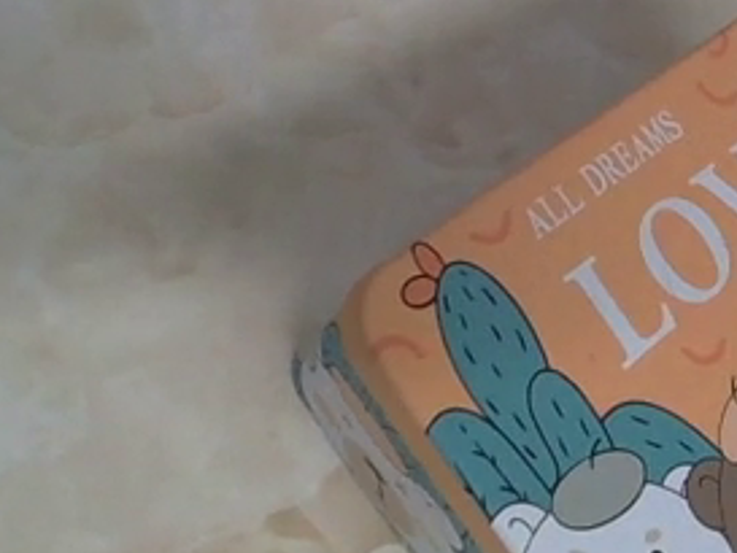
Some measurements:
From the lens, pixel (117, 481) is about 26.7 centimeters away.
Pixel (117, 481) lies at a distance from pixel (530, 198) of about 12.0 centimeters.
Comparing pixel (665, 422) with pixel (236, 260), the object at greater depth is pixel (236, 260).
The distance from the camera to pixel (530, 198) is 23.3 centimeters.
